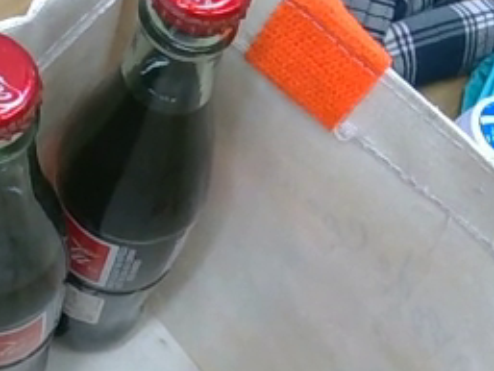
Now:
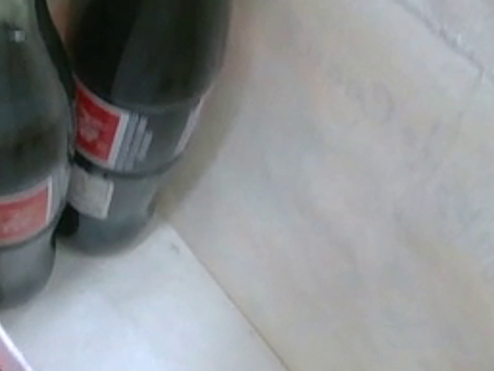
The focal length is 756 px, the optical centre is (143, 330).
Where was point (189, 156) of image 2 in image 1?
[176, 261]
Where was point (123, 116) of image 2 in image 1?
[113, 247]
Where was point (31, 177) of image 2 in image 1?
[26, 313]
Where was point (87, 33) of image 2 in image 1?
[78, 176]
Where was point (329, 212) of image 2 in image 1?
[311, 322]
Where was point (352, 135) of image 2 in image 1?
[330, 258]
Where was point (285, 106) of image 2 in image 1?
[266, 227]
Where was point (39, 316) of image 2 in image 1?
out of view
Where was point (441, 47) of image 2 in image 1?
[409, 193]
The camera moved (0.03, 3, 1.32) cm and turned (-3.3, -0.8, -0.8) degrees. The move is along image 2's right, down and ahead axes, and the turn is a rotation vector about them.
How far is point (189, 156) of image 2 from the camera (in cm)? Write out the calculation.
In image 1: (176, 261)
Lens distortion: small
Corrected for the turn = (176, 261) rotated by (3.3, 0.8, 0.8) degrees = (188, 217)
Parallax in y = 217 − 156 = 61 px
Pixels from centre = 217 − 330 = -113 px
Depth = (focal length × move down − pixels from centre × move ahead) ÷ parallax = (756 × 3 − (-113) × 1.32) ÷ 61 = (2268 − (-149.16)) ÷ 61 = 2417.16 ÷ 61 = 39.6 cm
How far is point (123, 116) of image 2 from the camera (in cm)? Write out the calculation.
In image 1: (113, 247)
Lens distortion: small
Corrected for the turn = (113, 247) rotated by (3.3, 0.8, 0.8) degrees = (125, 202)
Parallax in y = 202 − 116 = 86 px
Pixels from centre = 202 − 330 = -128 px
Depth = (focal length × move down − pixels from centre × move ahead) ÷ parallax = (756 × 3 − (-128) × 1.32) ÷ 86 = (2268 − (-168.96)) ÷ 86 = 2436.96 ÷ 86 = 28.3 cm
